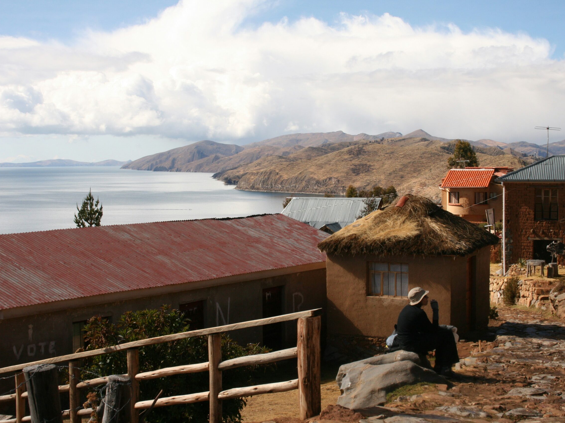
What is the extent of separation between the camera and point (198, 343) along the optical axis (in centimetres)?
854

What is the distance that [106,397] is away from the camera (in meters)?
6.17

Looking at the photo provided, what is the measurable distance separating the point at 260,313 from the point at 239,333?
3.18 feet

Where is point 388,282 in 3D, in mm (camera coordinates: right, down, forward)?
(2581, 1722, 13569)

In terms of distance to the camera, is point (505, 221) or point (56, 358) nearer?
point (56, 358)

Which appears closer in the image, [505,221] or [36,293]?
[36,293]

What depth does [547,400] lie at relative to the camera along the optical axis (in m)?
7.05

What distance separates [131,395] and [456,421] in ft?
11.8

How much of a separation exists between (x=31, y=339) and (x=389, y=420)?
7956 millimetres

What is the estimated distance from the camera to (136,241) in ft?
50.4

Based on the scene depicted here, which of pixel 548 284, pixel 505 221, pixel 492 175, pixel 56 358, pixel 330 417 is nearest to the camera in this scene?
pixel 330 417

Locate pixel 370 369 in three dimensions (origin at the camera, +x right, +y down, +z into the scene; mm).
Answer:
(1211, 2175, 7659)

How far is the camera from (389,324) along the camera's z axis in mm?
13577

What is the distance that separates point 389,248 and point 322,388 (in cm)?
369

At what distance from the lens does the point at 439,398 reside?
6890 mm

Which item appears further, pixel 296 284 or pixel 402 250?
pixel 296 284

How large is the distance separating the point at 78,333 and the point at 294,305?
6148 millimetres

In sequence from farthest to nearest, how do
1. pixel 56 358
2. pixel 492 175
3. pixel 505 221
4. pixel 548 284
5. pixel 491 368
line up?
pixel 492 175 > pixel 505 221 > pixel 548 284 > pixel 491 368 > pixel 56 358

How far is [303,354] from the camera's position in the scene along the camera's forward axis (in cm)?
557

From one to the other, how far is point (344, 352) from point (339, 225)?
19.6 meters

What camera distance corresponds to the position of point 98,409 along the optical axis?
6458 mm

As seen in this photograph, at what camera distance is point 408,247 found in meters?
12.9

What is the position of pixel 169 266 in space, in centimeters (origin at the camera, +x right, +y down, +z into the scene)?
(-282, 138, 1389)
